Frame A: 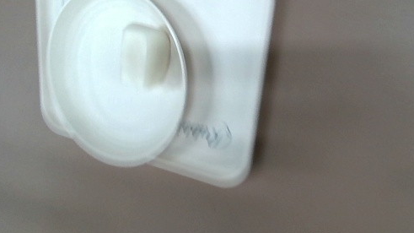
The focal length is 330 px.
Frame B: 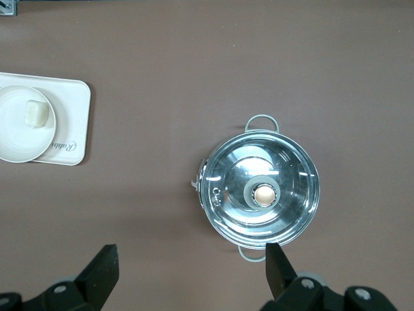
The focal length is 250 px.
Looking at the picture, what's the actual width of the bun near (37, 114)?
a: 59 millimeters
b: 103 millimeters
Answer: a
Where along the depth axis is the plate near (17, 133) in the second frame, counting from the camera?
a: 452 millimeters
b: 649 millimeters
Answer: b
